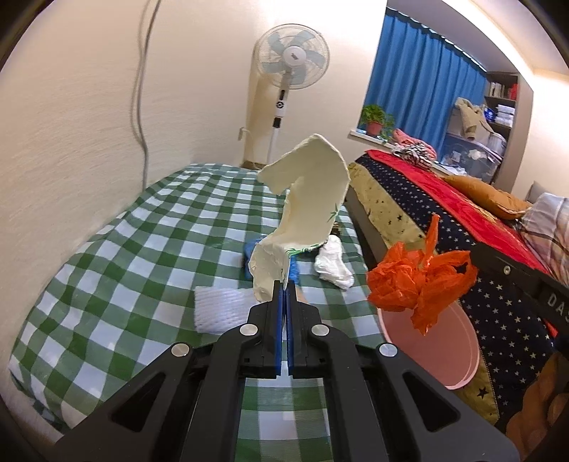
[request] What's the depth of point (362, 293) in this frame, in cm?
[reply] 30.3 centimeters
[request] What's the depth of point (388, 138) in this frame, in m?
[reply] 1.774 meters
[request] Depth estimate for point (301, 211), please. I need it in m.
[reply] 0.130 meters
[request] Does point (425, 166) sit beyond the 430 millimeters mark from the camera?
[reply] yes
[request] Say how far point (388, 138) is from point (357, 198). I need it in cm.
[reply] 116.7 centimeters
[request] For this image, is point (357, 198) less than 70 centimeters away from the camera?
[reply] no
